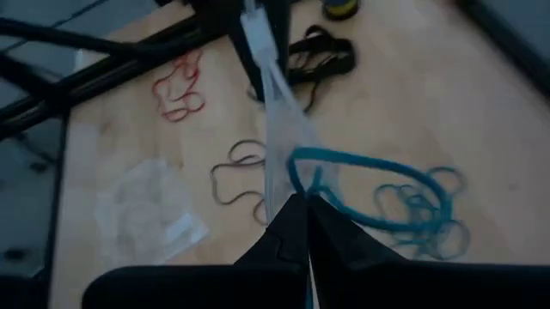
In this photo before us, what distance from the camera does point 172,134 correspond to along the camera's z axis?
18.65 inches

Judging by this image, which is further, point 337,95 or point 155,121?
point 155,121

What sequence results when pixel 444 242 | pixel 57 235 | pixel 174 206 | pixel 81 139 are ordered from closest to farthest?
pixel 444 242
pixel 174 206
pixel 57 235
pixel 81 139

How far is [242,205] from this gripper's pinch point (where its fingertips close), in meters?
0.286

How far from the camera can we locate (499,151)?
0.321 meters

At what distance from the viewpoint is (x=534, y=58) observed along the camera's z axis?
33.8 centimetres

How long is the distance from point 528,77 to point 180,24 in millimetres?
578

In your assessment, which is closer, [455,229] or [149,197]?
[455,229]

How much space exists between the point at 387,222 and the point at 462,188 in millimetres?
94

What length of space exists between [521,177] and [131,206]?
519 mm

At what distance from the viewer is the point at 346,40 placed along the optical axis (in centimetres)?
43.0

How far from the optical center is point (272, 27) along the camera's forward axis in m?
0.093

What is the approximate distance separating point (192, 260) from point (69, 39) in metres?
0.426

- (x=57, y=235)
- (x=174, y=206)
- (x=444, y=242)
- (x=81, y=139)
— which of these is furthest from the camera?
(x=81, y=139)

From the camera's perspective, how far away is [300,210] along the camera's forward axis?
0.276ft

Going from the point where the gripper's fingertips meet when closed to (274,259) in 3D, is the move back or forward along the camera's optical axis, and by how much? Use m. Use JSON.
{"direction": "back", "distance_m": 0.051}

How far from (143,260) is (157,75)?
0.348 m

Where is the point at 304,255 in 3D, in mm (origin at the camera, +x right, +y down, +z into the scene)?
(6, 22, 61)

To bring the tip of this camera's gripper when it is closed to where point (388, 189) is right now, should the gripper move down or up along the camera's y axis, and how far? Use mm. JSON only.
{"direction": "down", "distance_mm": 23}

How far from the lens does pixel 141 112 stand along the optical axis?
0.517 metres

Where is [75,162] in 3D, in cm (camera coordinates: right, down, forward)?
(-37.6, 1.3, 51.3)

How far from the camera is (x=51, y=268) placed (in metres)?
0.432

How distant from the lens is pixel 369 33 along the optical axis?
445 mm

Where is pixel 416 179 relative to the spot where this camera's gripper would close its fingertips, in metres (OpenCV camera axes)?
(0.157, 0.011, 0.225)

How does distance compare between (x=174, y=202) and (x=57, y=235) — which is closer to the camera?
(x=174, y=202)

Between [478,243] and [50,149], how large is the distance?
723mm

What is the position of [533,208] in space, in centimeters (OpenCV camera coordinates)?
(26.9, 5.5, 29.0)
